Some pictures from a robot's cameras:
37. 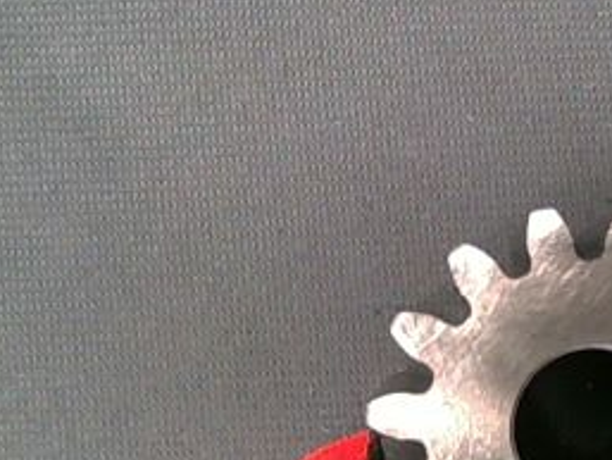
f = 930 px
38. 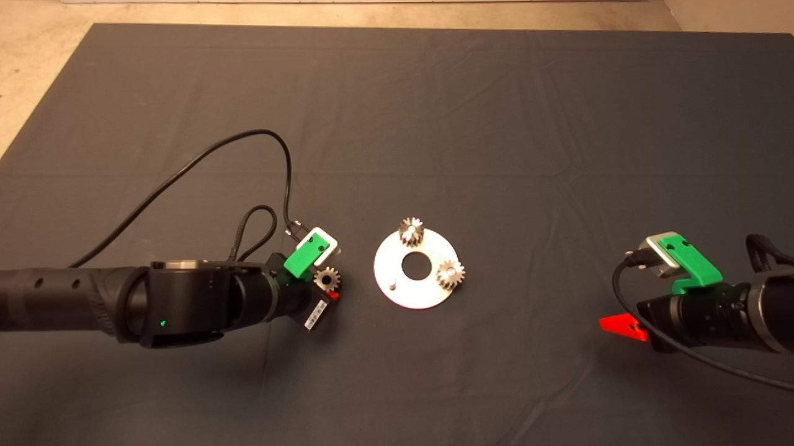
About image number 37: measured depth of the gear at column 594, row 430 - 9.4 cm
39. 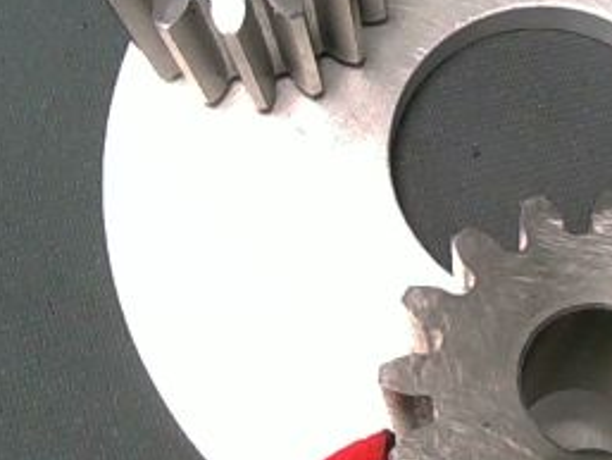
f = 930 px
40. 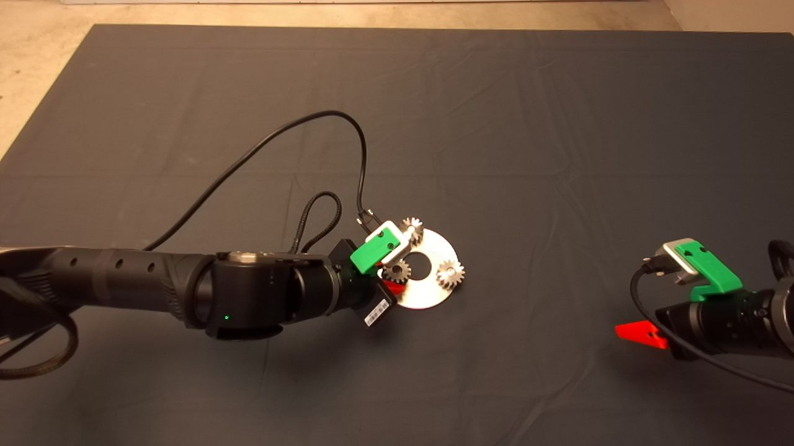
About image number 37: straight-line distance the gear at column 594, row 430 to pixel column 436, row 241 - 2.8 cm
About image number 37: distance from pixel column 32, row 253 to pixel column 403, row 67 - 4.8 cm
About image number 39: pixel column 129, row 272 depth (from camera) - 15.7 cm
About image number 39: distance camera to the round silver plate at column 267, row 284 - 15.3 cm
